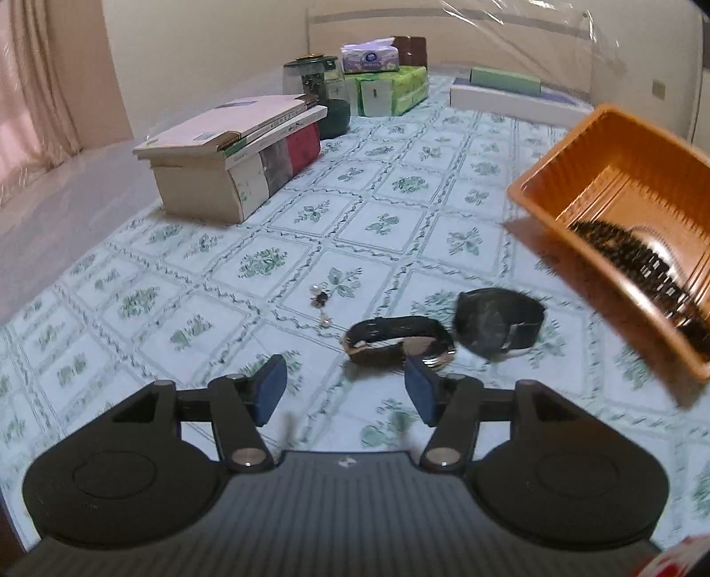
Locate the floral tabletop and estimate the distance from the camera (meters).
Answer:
[178, 284], 0.292 meters

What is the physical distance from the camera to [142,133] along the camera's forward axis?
0.954 metres

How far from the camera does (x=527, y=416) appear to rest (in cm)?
6.9

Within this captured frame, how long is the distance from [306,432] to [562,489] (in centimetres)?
15.9

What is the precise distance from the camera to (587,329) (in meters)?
0.209

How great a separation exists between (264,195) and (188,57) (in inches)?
43.64

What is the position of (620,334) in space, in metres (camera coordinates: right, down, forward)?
(0.222, 0.042, 0.197)

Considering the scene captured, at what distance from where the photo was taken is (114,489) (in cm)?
4.1

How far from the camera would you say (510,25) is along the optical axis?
1074 millimetres

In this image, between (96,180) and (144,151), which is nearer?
(144,151)

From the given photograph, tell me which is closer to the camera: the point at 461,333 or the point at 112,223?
the point at 461,333

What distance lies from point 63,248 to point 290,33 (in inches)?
66.54

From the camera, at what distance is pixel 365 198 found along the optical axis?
37.8 centimetres

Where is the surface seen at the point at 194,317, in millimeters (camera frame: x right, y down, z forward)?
(-129, 30, 259)

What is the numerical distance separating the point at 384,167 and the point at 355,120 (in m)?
0.259

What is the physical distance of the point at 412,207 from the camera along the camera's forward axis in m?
0.356

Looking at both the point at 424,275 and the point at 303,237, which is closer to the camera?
the point at 424,275

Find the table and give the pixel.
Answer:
[133,275]

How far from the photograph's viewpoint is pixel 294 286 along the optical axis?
0.277m
